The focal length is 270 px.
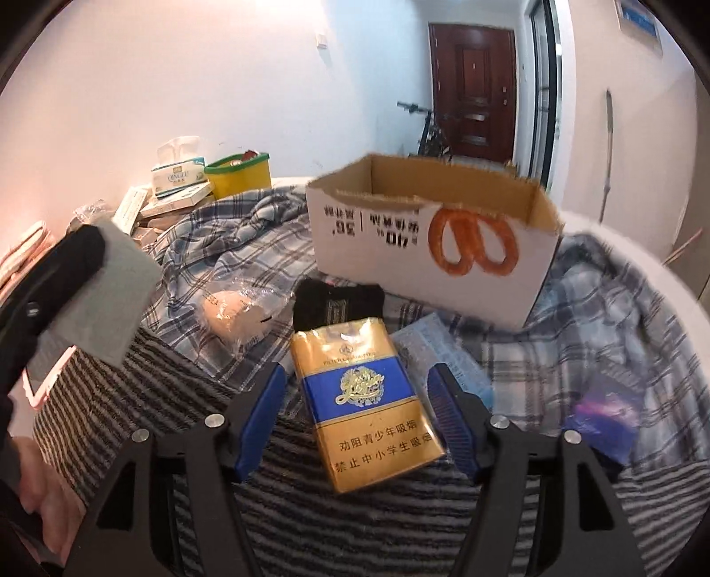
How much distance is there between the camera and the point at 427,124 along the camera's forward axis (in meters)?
1.66

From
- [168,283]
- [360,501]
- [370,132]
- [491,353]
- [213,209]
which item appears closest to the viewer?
[360,501]

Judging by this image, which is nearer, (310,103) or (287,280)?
(287,280)

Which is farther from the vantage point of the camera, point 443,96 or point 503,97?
point 443,96

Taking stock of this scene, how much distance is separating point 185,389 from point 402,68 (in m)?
2.80

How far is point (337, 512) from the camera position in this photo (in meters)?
0.10

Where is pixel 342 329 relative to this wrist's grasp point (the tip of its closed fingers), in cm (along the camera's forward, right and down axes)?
(1.5, -0.7, -1.9)

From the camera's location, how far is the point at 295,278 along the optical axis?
279mm

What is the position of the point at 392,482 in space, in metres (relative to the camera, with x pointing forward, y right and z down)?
(0.110, 0.019, 0.091)

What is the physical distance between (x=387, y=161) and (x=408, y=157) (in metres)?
0.03

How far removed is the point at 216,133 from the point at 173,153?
330mm

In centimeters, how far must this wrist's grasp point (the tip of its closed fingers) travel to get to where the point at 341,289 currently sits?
8.4

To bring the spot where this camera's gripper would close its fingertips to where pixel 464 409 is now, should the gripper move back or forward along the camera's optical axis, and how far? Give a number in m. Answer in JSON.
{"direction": "back", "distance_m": 0.051}

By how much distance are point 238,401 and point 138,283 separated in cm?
6.5

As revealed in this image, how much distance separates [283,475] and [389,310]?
0.15 meters

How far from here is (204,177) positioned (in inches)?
19.15

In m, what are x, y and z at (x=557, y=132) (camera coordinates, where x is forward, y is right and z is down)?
(1.427, 1.638, -1.323)

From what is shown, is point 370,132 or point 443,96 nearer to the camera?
point 370,132

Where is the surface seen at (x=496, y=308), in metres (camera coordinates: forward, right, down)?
(0.195, 0.112, 0.009)

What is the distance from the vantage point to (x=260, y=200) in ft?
1.34

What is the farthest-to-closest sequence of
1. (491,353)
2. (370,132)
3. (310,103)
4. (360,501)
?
(370,132), (310,103), (491,353), (360,501)

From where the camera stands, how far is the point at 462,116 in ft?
9.98

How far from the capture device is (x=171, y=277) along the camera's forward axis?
0.895 ft

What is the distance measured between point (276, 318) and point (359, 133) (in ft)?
5.40

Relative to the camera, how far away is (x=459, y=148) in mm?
3373

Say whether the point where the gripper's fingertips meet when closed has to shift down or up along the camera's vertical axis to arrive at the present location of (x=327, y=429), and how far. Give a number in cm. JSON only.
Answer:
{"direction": "down", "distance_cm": 2.1}

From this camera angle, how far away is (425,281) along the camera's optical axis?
219 millimetres
